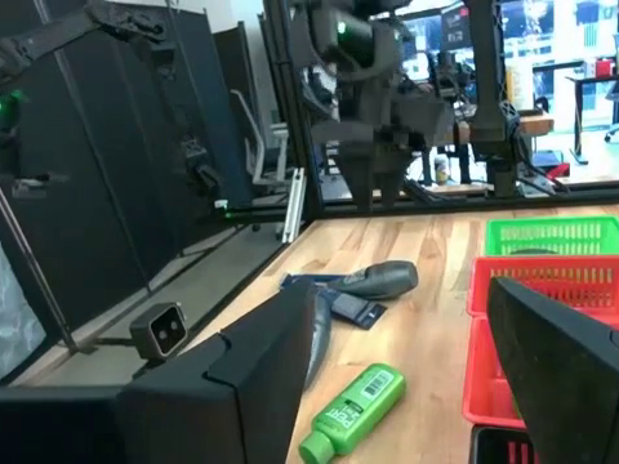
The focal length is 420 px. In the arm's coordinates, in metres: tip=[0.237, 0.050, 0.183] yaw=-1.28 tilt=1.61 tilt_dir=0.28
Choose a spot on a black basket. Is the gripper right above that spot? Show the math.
Black basket: at (499, 445)
Where the gripper would land: below the picture
Error right in the picture ~ 0.039 m
Error up in the picture ~ 0.094 m
Picture right, in the arm's axes = (cos(yaw), sin(yaw)) = (cos(-1.28), sin(-1.28)) = (0.287, -0.958)
Picture up, in the arm's axes = (-sin(yaw), cos(yaw)) = (0.958, 0.287)
Move = error right * picture right + error up * picture up = 0.039 * (0.287, -0.958) + 0.094 * (0.958, 0.287) = (0.101, -0.010) m
Goal = tip + move = (0.237, 0.050) + (0.101, -0.010) = (0.338, 0.040) m
Length of the move = sqrt(0.101**2 + (-0.010)**2) = 0.101 m
Lined up (within 0.02 m)? 0.101 >= 0.02, so no
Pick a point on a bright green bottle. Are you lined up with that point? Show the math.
Bright green bottle: at (360, 406)
Where the gripper would land: below the picture
Error right in the picture ~ -0.049 m
Error up in the picture ~ 0.162 m
Picture right, in the arm's axes = (cos(yaw), sin(yaw)) = (cos(-1.28), sin(-1.28)) = (0.287, -0.958)
Picture up, in the arm's axes = (-sin(yaw), cos(yaw)) = (0.958, 0.287)
Move = error right * picture right + error up * picture up = -0.049 * (0.287, -0.958) + 0.162 * (0.958, 0.287) = (0.141, 0.093) m
Goal = tip + move = (0.237, 0.050) + (0.141, 0.093) = (0.378, 0.143) m
Length of the move = sqrt(0.141**2 + 0.093**2) = 0.169 m
Lined up (within 0.02 m)? 0.169 >= 0.02, so no
